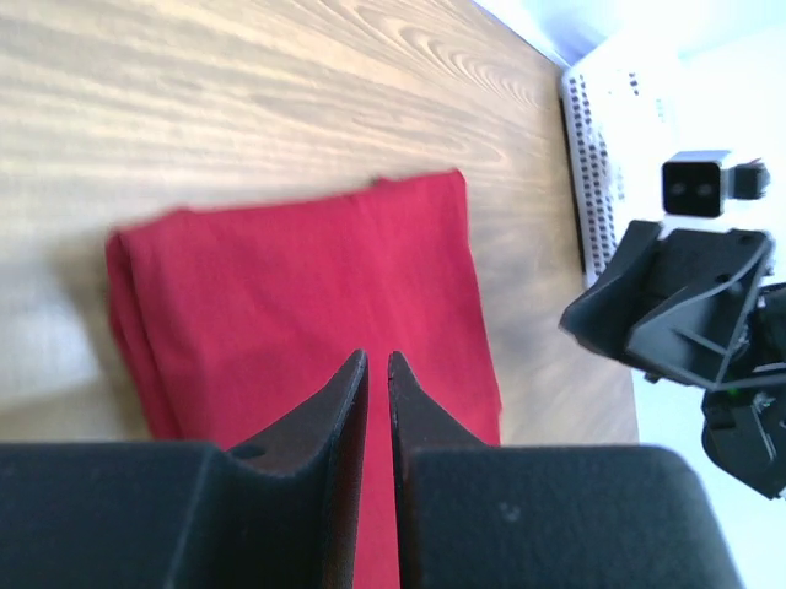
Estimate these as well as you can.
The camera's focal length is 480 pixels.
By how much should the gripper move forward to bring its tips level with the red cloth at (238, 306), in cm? 4.5 centimeters
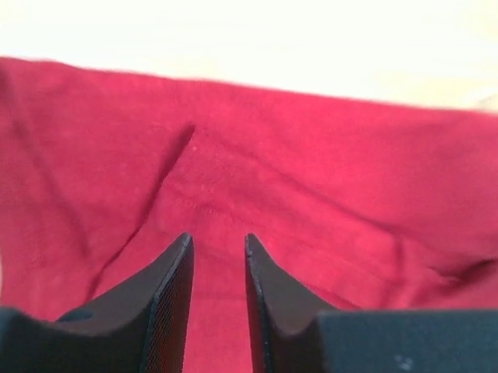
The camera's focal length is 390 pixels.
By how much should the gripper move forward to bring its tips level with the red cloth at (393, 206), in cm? 10.2 centimeters
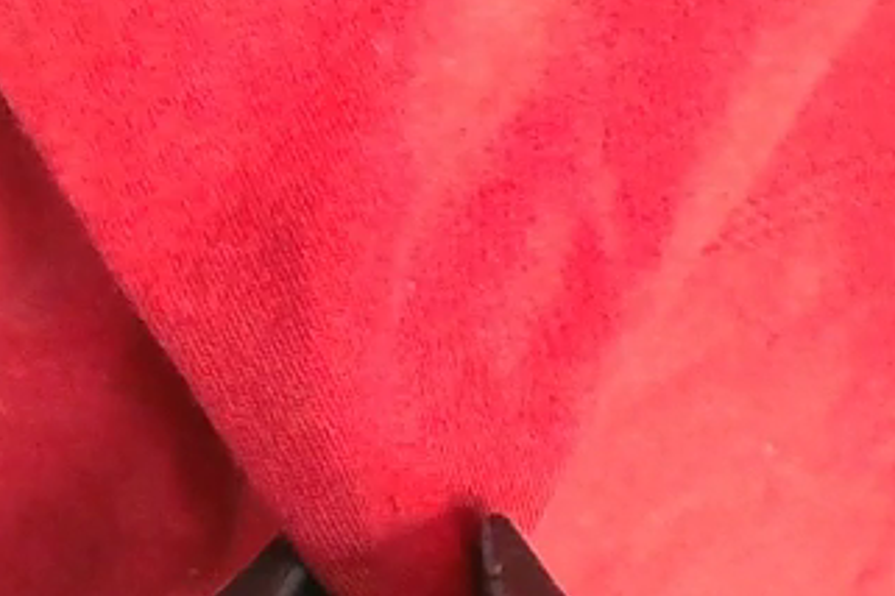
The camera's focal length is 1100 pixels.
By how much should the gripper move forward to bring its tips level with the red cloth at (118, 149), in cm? 2.0 centimeters
